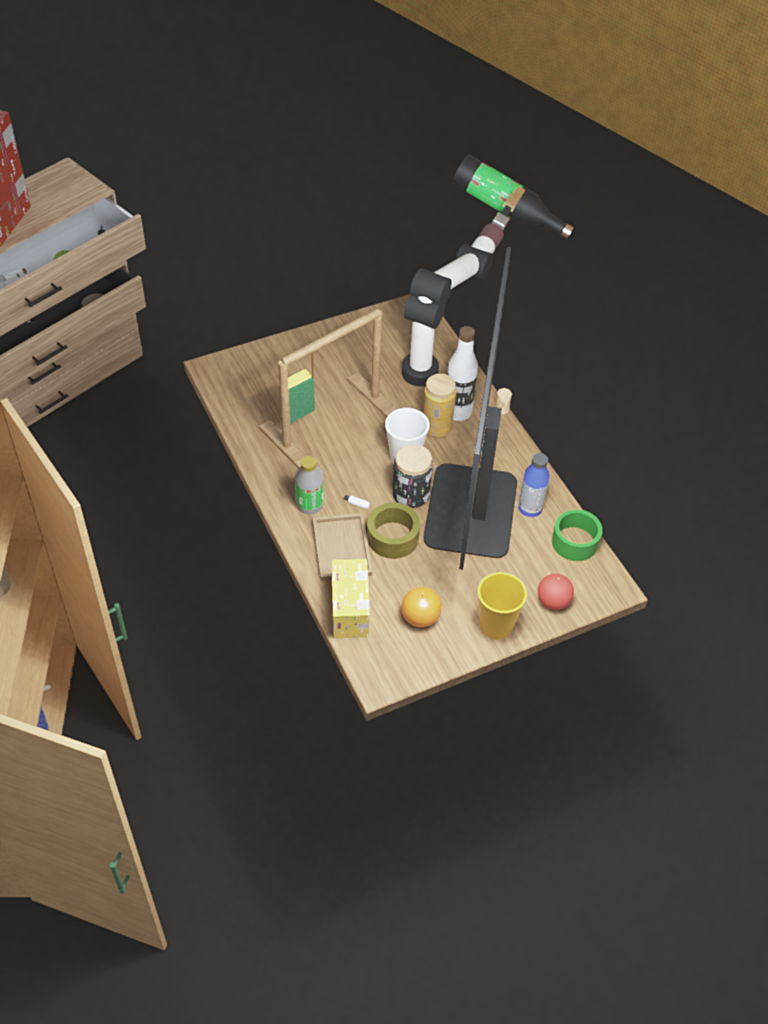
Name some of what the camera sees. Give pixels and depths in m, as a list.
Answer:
- sponge [301,395]: 2.465 m
- jar [439,404]: 2.501 m

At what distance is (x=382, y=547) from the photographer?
2365 millimetres

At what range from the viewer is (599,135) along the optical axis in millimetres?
4785

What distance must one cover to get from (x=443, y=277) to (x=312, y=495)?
53.0cm

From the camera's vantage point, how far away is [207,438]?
12.311 ft

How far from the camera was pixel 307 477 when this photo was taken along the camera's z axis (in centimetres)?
237.1

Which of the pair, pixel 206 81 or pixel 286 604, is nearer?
pixel 286 604

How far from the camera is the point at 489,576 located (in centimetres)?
223.1

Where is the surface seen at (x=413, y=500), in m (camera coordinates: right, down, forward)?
(0.059, -0.023, 2.440)

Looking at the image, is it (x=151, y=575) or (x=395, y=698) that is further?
(x=151, y=575)

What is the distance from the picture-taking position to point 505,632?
7.406 feet

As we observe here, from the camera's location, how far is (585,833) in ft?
9.828

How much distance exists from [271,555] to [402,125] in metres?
2.125

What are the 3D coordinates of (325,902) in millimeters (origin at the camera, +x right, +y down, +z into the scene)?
(-137, 915, 2870)

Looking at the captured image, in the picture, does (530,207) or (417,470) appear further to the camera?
(530,207)

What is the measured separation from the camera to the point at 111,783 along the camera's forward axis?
212.6 cm

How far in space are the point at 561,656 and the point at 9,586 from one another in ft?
4.738

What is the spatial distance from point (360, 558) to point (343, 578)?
128mm
